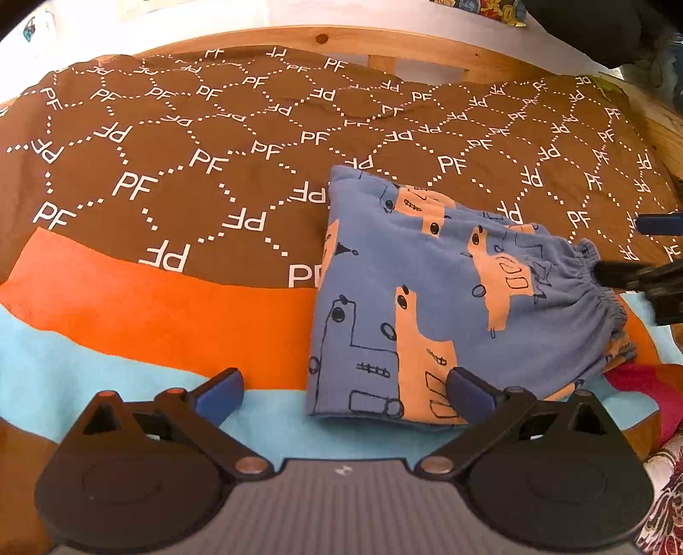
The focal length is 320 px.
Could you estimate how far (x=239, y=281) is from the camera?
19.1 cm

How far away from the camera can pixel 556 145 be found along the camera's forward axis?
1.004 feet

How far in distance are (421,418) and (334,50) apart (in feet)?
1.736

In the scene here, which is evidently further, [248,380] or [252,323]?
[252,323]

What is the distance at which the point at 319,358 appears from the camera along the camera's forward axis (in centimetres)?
14.1

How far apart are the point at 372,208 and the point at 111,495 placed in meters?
0.202

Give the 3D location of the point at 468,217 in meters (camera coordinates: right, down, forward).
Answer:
(0.098, -0.062, 0.232)

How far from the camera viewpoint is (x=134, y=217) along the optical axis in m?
0.184

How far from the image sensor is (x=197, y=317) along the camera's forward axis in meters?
0.163

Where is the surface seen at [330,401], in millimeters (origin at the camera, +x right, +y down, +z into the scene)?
(-6, 44, 129)

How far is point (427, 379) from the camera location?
13.8 cm

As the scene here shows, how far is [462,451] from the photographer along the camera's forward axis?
6.4 cm

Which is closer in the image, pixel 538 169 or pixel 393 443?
pixel 393 443

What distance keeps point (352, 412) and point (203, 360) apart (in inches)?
3.09

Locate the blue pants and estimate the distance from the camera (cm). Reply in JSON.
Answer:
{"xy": [448, 299], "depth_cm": 16.9}

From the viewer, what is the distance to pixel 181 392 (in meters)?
0.093

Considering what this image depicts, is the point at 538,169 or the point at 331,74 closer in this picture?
the point at 538,169

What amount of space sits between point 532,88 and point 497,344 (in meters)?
0.530
